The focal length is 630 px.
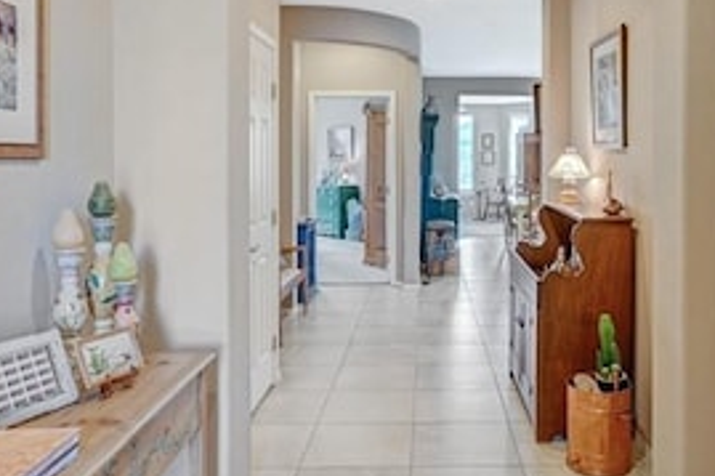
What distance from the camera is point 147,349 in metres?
2.40

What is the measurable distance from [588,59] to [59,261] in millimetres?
3443

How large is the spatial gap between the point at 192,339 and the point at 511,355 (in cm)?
265

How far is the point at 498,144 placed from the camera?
15.1m

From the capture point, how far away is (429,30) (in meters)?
7.41

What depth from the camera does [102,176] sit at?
7.60 ft

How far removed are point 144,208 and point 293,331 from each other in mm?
3435

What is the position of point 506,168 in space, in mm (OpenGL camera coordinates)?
(3769, 1765, -15031)

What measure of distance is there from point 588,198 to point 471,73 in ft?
25.9

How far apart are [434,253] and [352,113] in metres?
3.94

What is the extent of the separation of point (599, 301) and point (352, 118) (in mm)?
8326

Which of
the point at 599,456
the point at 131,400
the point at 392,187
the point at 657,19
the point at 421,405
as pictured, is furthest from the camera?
the point at 392,187

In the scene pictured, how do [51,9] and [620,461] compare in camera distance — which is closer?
[51,9]

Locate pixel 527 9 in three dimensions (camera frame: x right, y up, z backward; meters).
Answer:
(1.76, 2.33, -5.98)

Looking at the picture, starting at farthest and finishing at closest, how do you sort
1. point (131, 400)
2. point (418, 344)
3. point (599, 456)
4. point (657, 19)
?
point (418, 344), point (599, 456), point (657, 19), point (131, 400)

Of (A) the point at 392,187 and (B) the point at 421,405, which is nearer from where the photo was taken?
(B) the point at 421,405

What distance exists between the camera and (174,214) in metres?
2.36

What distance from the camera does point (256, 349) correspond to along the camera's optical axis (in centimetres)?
402

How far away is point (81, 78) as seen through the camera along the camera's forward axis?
215 cm

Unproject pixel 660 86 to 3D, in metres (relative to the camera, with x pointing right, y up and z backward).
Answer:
(1.19, 0.59, -2.27)

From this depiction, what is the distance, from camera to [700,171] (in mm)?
2114

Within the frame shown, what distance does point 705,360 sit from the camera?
86.9 inches

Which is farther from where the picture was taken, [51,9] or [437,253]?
[437,253]
